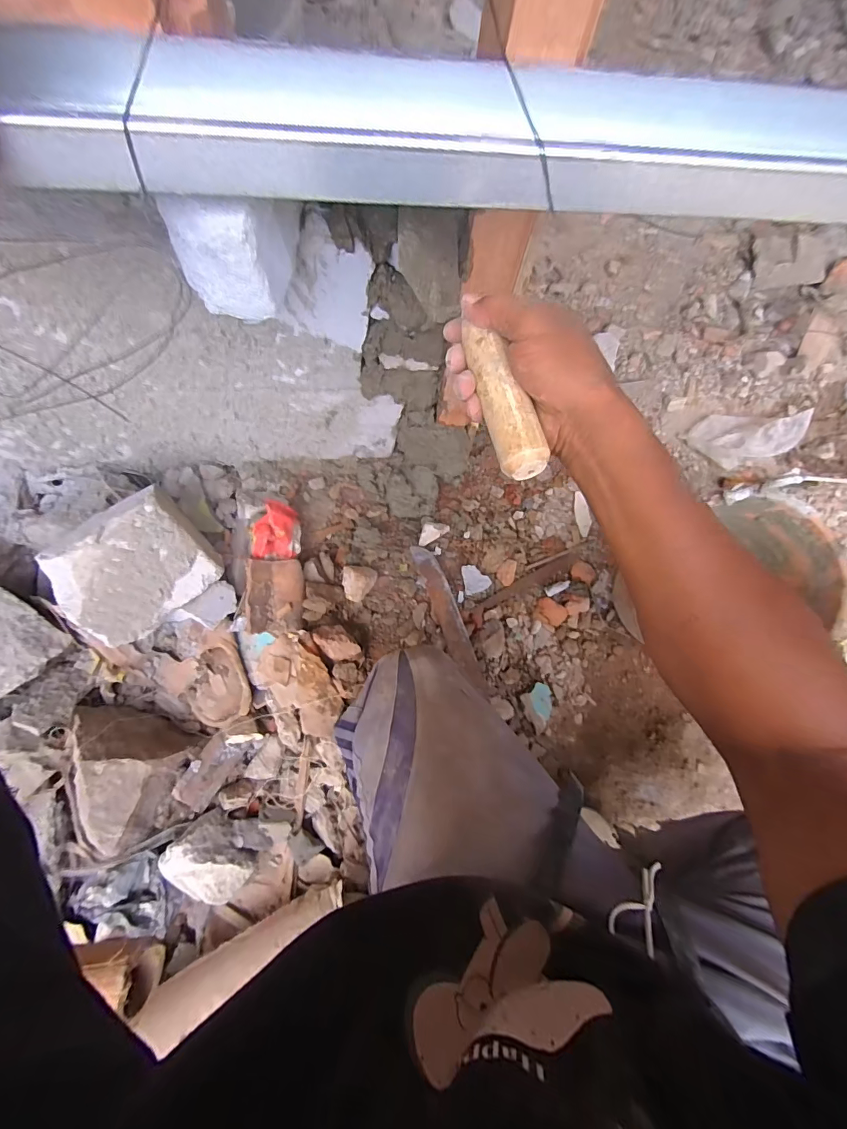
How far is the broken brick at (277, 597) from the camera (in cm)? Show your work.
Opposite edges: (276, 560), (276, 635)
Actual span ≈ 12.1 cm
Span in pixels = 635 - 560 = 75 px
Focal length ≈ 430 px
Depth = focal length × actual span / span in pixels = 430 × 12.1 / 75 = 69.4 cm
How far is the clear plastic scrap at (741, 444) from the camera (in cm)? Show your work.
Opposite edges: (685, 438), (808, 430)
Actual span ≈ 23.1 cm
Span in pixels = √((808 - 685)² + (438 - 430)²) = 123 px
Depth = focal length × actual span / span in pixels = 430 × 23.1 / 123 = 80.8 cm
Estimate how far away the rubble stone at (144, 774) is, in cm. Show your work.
Opposite edges: (105, 705), (105, 861)
Actual span ≈ 21.9 cm
Span in pixels = 861 - 705 = 156 px
Depth = focal length × actual span / span in pixels = 430 × 21.9 / 156 = 60.4 cm
